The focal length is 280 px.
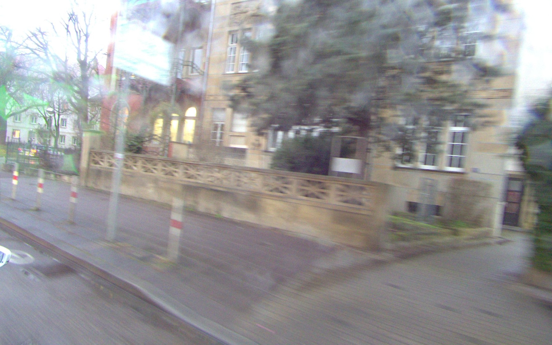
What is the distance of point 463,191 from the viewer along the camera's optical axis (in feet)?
30.8

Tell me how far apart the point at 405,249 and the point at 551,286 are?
7.87 ft

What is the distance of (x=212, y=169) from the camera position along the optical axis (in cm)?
795

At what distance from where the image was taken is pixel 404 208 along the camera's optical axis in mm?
11106

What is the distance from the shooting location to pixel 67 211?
6.47m

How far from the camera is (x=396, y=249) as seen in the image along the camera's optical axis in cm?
630

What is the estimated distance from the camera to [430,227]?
783cm

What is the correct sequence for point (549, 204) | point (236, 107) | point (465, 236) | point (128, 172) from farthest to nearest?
1. point (128, 172)
2. point (465, 236)
3. point (236, 107)
4. point (549, 204)

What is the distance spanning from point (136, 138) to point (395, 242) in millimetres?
12356

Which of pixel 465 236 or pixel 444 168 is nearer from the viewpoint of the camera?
pixel 465 236

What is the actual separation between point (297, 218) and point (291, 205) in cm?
32

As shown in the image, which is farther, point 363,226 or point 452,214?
point 452,214

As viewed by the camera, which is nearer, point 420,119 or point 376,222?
point 420,119

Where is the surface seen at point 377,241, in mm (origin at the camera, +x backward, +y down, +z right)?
(-5800, 1197, 2052)

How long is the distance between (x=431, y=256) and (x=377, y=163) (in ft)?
19.9

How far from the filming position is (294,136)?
1019cm

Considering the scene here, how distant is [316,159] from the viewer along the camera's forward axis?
966 cm

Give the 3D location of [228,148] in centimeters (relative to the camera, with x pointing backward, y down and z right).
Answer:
(-1252, -135, -213)

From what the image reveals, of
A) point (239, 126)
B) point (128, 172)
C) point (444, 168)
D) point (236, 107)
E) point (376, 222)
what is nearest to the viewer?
point (376, 222)

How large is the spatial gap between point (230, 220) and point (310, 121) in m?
3.30

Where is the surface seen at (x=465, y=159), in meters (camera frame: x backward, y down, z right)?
(-10.42, -0.74, 6.93)

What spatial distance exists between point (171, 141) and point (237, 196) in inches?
318

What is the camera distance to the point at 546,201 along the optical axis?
4.42 m
